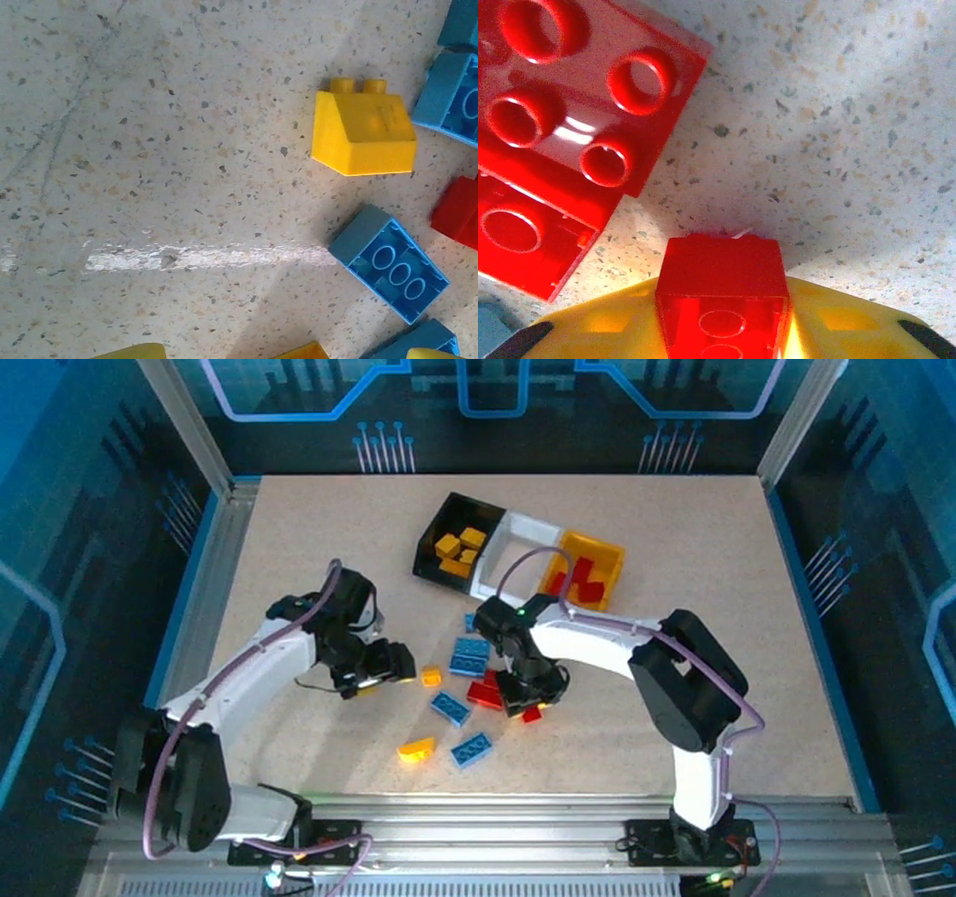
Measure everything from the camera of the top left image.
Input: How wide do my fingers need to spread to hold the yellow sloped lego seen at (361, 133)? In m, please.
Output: around 0.041 m
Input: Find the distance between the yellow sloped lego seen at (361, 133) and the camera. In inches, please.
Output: around 5.5 in
